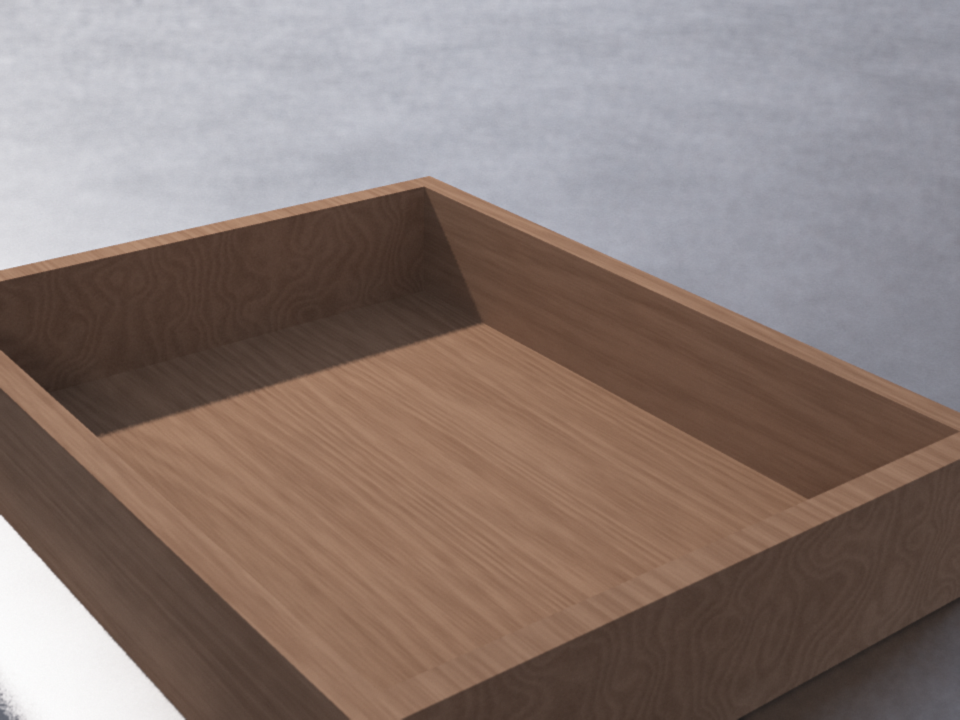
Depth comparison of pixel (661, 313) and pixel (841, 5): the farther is pixel (841, 5).
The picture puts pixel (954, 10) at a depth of eight hundred sixteen millimetres.
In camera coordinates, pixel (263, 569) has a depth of three hundred millimetres.
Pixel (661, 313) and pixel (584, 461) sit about forty millimetres from each other.
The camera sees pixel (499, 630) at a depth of two hundred eighty-three millimetres.
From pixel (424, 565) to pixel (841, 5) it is six hundred eight millimetres.
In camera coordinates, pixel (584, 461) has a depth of three hundred forty-three millimetres.
